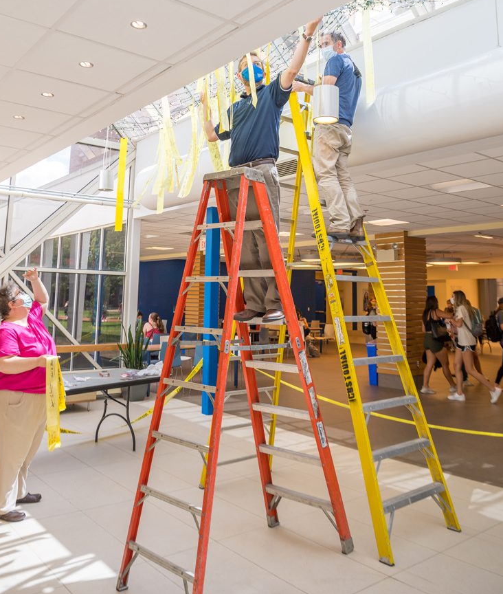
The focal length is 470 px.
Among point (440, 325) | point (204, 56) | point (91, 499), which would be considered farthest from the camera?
point (440, 325)

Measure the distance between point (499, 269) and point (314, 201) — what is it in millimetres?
17819

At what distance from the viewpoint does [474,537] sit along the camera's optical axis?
3.00 m

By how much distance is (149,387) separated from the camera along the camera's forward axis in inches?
310

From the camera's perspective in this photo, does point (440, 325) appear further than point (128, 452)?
Yes

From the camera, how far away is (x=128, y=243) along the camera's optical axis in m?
8.63

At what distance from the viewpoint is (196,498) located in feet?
11.9

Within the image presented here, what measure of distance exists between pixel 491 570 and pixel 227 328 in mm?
2019

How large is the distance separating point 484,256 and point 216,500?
46.5ft

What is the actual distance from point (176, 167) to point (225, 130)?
7.15 feet

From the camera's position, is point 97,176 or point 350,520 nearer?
point 350,520

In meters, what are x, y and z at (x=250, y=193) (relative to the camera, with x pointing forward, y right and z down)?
(2.66, -0.01, -0.58)

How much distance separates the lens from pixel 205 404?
6.55m

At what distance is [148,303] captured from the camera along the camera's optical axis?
59.5ft

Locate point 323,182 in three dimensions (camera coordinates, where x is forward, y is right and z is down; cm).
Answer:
(318, 49, -77)

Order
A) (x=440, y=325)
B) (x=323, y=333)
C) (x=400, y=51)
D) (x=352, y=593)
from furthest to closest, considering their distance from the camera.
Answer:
1. (x=323, y=333)
2. (x=440, y=325)
3. (x=400, y=51)
4. (x=352, y=593)

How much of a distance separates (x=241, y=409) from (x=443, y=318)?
368 centimetres

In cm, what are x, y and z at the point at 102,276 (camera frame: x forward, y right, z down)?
(837, -263, -36)

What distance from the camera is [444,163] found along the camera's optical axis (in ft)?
16.8

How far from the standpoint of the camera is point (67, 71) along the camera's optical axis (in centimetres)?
310

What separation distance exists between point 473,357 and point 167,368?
7564 mm

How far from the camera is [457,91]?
11.7 feet

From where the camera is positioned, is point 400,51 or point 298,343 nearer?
point 298,343
